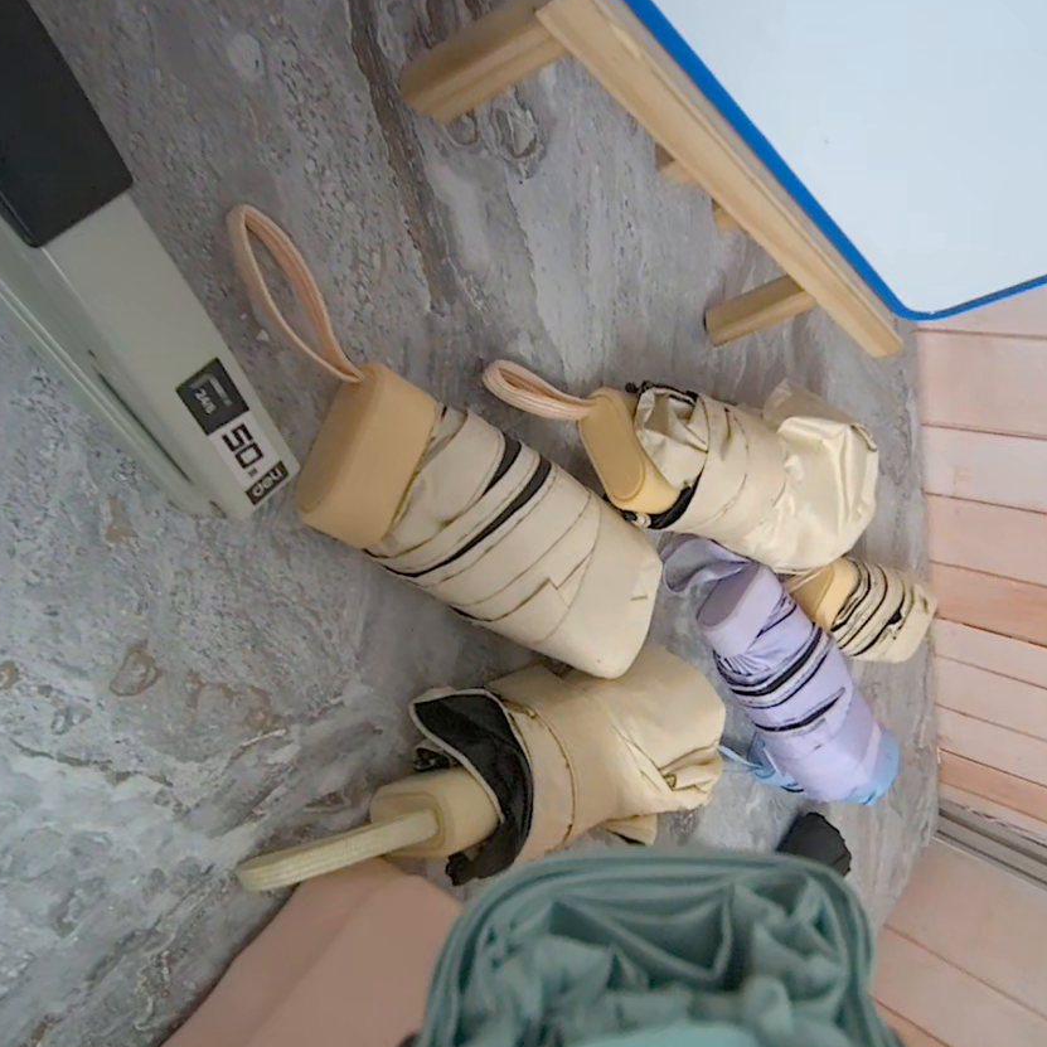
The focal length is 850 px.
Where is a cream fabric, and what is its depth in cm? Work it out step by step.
Location: (502, 539)
Edges: (484, 624), (572, 477)
Size in pixels = sqrt((572 - 484)^2 + (624 - 477)^2) = 171 px
Real size ≈ 6.1 cm
Distance = focal length * real size / size in pixels = 850 * 6.1 / 171 = 30.3 cm
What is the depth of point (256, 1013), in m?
0.28
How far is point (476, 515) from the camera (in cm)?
29.3
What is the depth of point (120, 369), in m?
0.20
